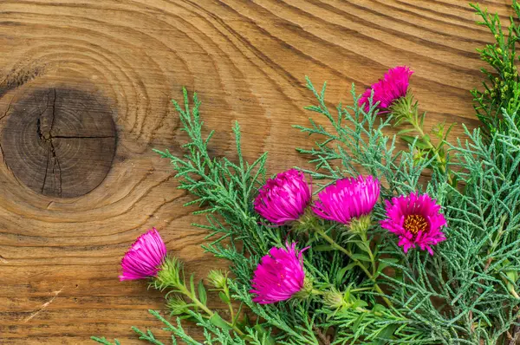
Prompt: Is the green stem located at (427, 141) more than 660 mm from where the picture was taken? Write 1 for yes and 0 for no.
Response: 0

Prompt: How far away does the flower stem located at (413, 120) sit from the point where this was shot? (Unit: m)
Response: 0.447 m

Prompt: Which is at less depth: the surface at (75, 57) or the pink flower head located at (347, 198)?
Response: The pink flower head located at (347, 198)

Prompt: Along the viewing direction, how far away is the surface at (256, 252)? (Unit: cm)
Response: 43.9 cm

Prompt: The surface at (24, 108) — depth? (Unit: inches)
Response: 18.1 in

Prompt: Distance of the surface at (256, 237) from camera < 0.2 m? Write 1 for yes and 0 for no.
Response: 0

